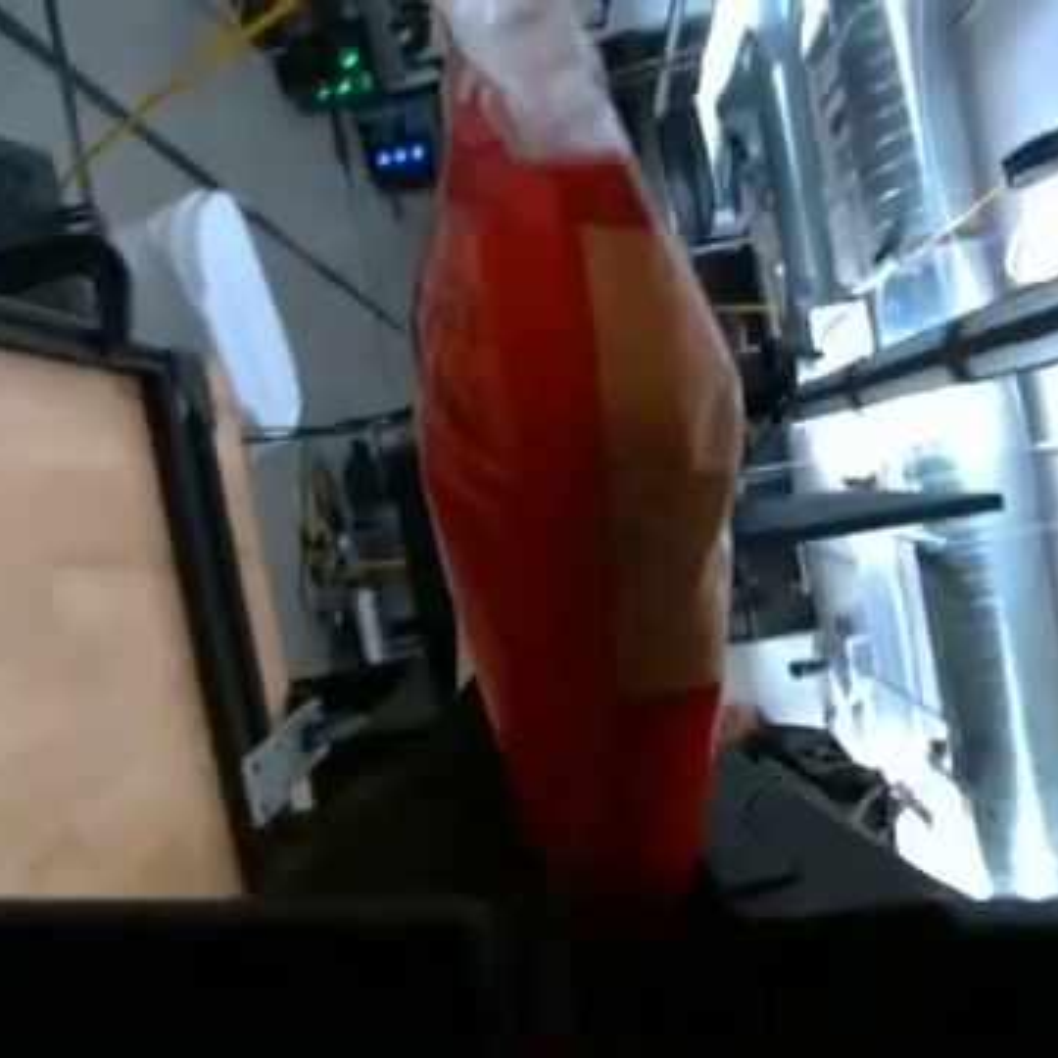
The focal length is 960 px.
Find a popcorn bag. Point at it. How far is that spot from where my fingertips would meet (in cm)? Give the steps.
Where the fingertips would meet: at (548, 705), depth ≈ 11.0 cm
Popcorn bag: at (580, 386), depth ≈ 5.9 cm
Forward = object depth - fingertip depth = 5.9 - 11.0 = -5.1 cm
Right of the fingertips ≈ -0.3 cm
Down from the fingertips ≈ -2.9 cm
Distance = sqrt(forward^2 + right^2 + down^2) = sqrt((-5.1)^2 + (-0.3)^2 + (-2.9)^2) = 5.9 cm
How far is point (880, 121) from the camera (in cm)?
416.3
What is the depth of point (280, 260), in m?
3.897
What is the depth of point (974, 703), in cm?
393.8
